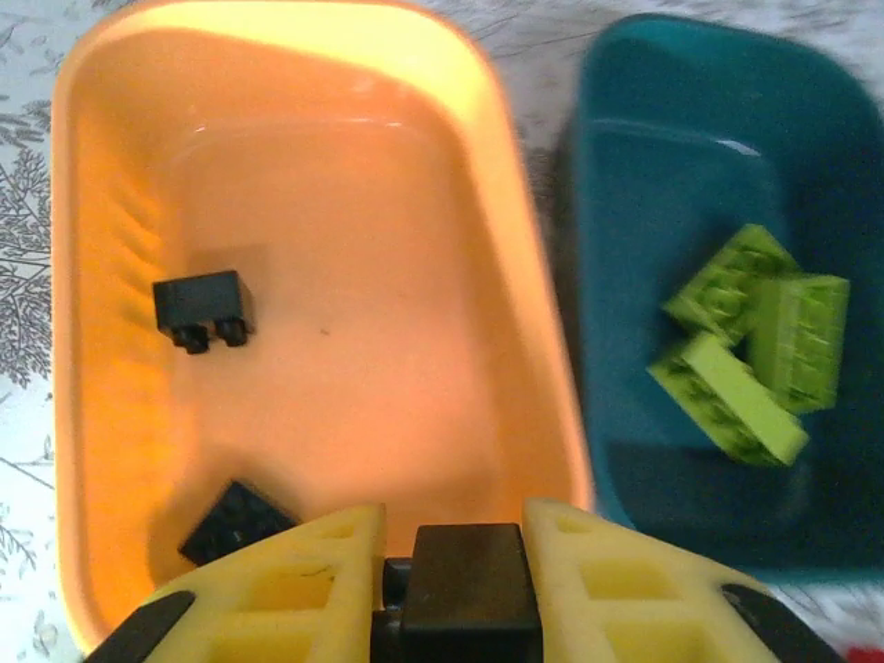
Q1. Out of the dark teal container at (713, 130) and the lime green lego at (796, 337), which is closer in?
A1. the lime green lego

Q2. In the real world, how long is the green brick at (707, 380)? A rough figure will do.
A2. 68mm

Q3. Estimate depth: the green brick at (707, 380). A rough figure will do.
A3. 240mm

